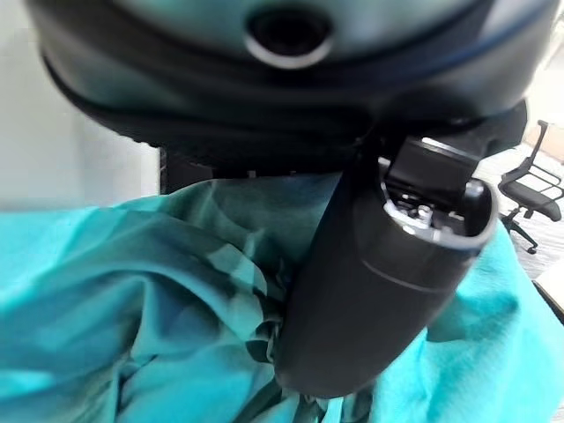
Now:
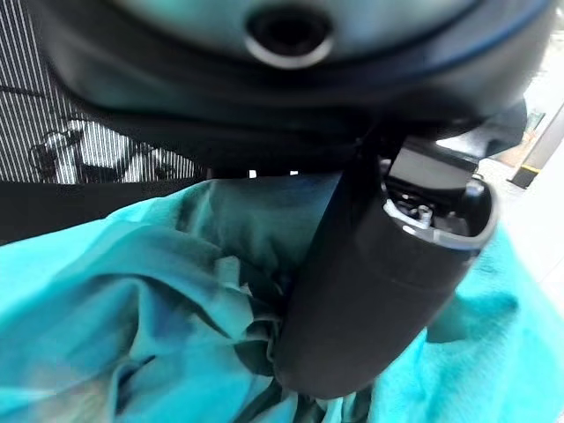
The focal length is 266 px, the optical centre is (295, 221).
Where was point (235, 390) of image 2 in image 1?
moved
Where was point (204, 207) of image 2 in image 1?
moved
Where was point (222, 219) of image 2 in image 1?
moved
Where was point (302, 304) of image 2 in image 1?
on the gripper
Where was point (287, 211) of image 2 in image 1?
moved
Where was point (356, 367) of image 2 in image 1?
on the gripper
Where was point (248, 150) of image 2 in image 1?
on the gripper
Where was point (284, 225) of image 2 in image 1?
moved
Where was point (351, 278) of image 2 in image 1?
on the gripper
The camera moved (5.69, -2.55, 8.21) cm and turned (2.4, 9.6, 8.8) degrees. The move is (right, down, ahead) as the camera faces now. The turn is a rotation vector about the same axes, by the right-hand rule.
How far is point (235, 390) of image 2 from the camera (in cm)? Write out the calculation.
Match in image 1: it moved, so can't triangulate
Depth by eye ≈ 8.3 cm
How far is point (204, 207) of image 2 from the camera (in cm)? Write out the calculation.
Match in image 1: it moved, so can't triangulate
Depth by eye ≈ 9.3 cm
